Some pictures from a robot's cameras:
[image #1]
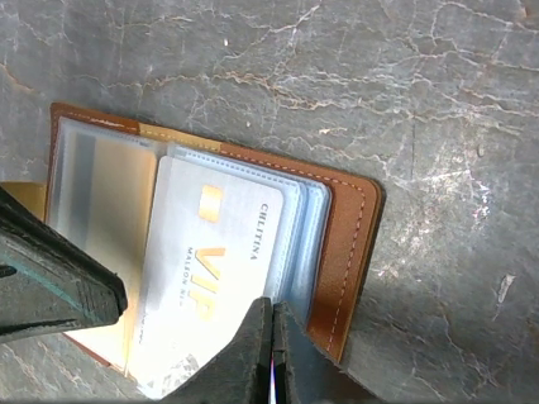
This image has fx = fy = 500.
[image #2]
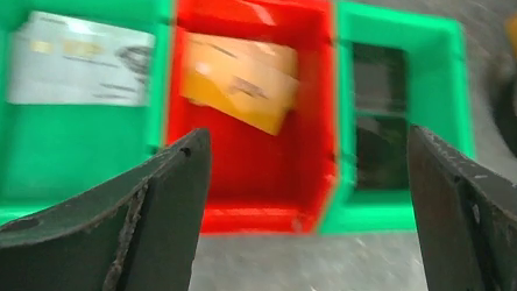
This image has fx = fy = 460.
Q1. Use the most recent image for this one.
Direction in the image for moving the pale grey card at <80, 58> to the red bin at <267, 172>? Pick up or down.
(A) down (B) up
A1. (A)

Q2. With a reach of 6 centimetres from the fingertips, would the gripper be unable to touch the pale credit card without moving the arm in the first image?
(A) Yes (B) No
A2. (B)

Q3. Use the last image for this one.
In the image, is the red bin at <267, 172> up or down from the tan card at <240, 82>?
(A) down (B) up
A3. (A)

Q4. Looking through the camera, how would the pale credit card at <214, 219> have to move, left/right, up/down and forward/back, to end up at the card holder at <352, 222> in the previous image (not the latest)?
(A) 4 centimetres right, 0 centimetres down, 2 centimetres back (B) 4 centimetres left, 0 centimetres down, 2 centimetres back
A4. (A)

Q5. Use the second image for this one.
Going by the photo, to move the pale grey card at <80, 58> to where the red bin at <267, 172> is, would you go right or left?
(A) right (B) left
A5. (A)

